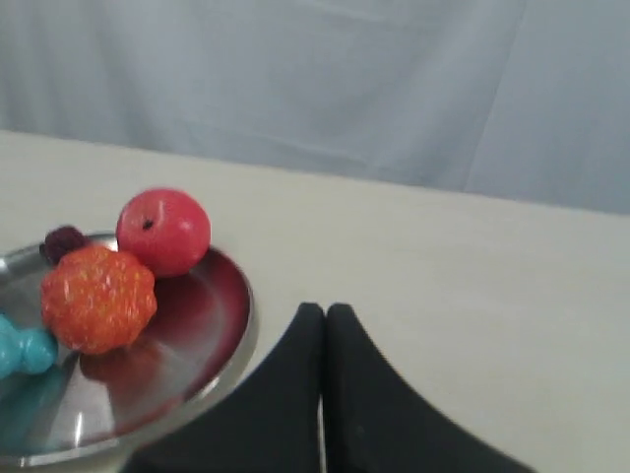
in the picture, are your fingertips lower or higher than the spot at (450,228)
lower
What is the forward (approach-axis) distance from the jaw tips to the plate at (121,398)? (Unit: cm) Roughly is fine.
19
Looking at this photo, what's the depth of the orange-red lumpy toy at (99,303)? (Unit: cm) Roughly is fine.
37
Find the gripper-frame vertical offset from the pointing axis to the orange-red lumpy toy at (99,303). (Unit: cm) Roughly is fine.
down by 12
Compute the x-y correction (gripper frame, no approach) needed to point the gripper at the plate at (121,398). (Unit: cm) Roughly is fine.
left by 14 / down by 17
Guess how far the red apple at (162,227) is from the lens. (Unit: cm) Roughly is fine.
44
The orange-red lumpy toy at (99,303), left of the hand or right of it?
left
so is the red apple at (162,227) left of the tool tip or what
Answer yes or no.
yes
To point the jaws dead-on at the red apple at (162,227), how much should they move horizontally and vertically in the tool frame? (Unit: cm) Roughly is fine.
left by 14 / down by 9
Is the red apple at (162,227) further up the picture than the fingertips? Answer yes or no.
yes
